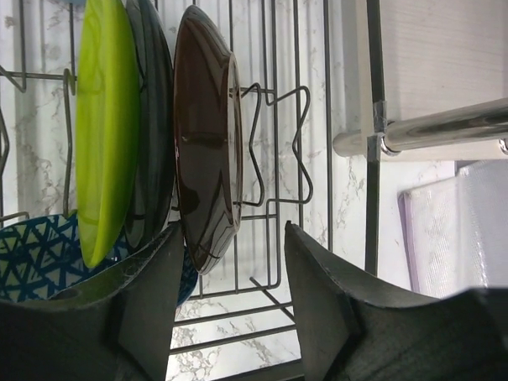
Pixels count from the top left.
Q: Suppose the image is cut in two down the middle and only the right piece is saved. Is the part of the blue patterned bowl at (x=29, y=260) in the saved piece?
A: no
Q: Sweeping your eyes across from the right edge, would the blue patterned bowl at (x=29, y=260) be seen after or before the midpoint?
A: after
